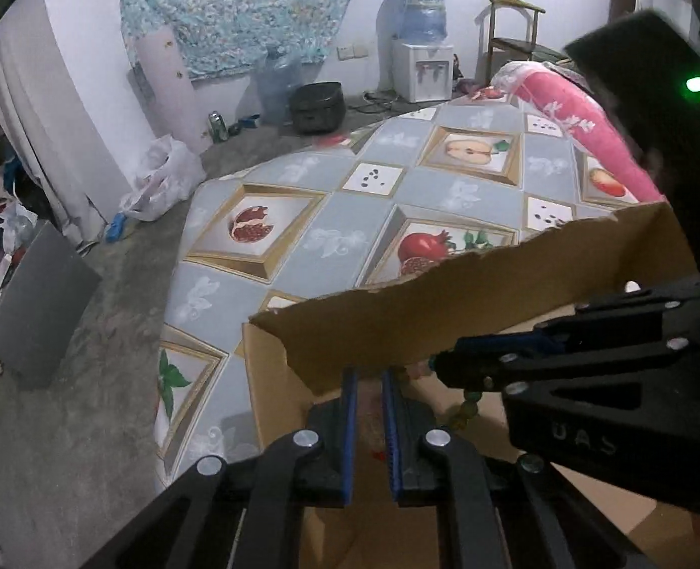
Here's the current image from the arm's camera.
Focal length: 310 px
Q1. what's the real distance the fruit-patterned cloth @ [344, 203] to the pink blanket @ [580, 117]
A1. 17.7 in

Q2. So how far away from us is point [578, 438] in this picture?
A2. 1.8 in

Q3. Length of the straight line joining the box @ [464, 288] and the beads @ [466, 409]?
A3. 3.6 in

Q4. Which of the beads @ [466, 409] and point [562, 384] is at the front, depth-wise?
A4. point [562, 384]

